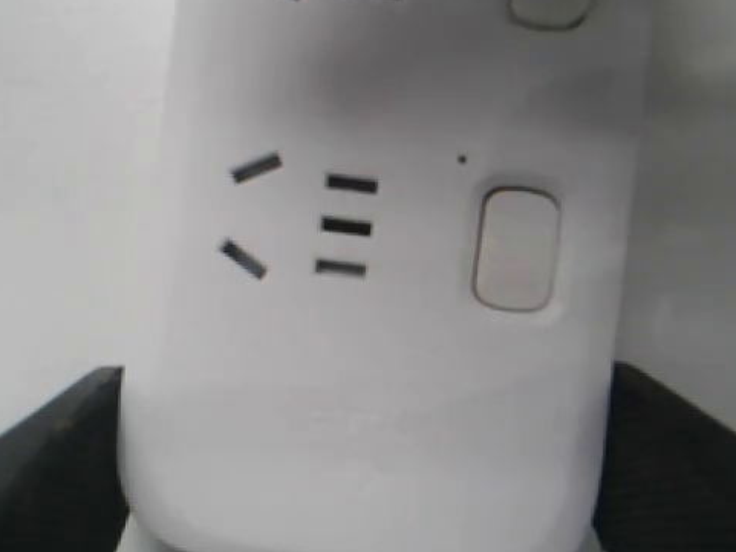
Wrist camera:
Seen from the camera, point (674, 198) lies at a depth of 5.7 inches.
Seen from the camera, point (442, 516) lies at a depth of 4.3 inches.
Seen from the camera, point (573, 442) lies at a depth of 4.4 inches.
